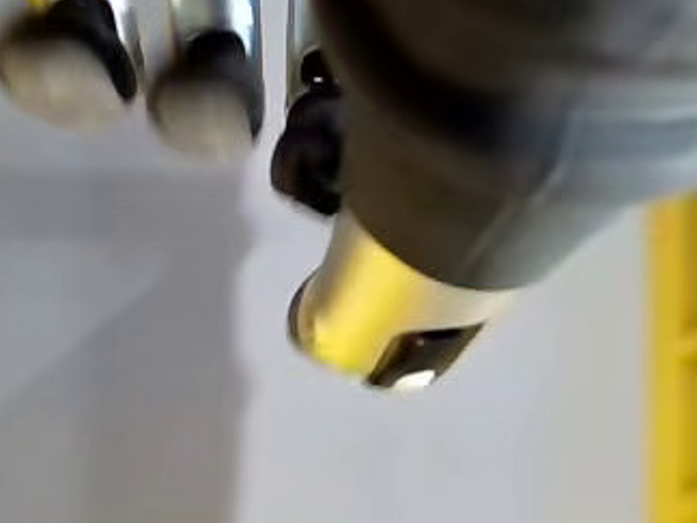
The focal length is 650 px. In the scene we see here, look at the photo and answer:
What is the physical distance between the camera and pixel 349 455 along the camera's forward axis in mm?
831

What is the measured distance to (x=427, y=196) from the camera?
67 millimetres

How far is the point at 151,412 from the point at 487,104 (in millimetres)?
736

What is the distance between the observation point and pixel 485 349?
893 mm

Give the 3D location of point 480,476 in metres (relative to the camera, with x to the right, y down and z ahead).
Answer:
(0.178, 0.289, 0.907)

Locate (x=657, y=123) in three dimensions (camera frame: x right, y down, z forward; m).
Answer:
(0.027, -0.012, 0.058)

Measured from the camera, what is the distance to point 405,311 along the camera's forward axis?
86 mm

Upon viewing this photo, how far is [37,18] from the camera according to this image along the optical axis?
0.131 metres

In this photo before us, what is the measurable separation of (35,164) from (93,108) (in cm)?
59.2

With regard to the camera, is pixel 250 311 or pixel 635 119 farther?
pixel 250 311

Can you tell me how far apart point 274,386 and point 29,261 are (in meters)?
0.313

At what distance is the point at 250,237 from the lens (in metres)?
0.757

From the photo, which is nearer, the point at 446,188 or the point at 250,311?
the point at 446,188

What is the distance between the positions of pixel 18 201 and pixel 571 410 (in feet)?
2.532

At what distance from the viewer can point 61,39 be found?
12.9 cm

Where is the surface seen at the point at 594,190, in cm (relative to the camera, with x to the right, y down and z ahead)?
(2.3, -0.7, 6.2)

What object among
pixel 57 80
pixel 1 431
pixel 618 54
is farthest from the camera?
pixel 1 431

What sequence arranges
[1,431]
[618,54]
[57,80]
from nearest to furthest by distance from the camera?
[618,54], [57,80], [1,431]

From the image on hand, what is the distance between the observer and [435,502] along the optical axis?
88.4 cm

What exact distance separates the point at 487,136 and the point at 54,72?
0.107m

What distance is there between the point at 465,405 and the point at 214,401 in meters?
0.341

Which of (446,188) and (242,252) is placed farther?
(242,252)

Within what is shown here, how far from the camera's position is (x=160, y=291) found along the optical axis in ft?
2.370
